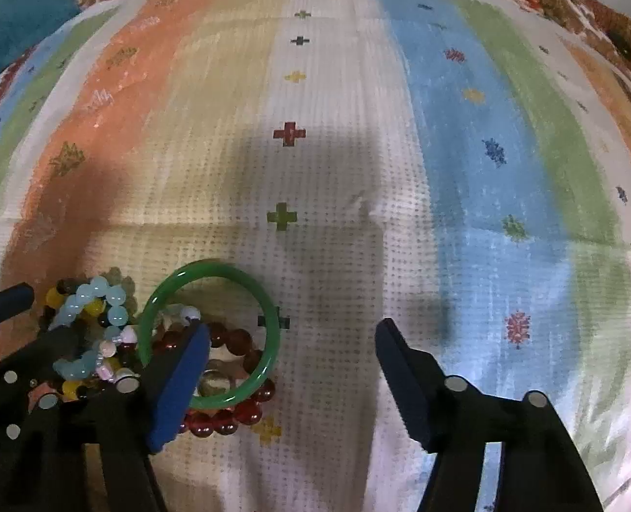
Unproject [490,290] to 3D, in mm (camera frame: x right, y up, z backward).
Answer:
(98, -19, -147)

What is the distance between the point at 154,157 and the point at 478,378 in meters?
0.242

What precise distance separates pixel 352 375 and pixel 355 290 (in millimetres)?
42

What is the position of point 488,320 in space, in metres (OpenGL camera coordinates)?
(0.095, -0.035, -0.142)

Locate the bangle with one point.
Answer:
[268,324]

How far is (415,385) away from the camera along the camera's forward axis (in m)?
0.078

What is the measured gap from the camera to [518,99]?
0.199m

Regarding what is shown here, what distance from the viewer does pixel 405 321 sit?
5.60 inches

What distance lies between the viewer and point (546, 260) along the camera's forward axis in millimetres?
153

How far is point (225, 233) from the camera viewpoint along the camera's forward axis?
0.159 metres

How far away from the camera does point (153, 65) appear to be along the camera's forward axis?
208 mm

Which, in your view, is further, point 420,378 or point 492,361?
point 492,361

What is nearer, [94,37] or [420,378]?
[420,378]

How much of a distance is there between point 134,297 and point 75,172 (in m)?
0.127

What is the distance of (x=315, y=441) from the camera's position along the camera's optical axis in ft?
0.411

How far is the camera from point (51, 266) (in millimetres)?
150

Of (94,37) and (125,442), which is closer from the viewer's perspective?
(125,442)

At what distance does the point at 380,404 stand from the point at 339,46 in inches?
10.32
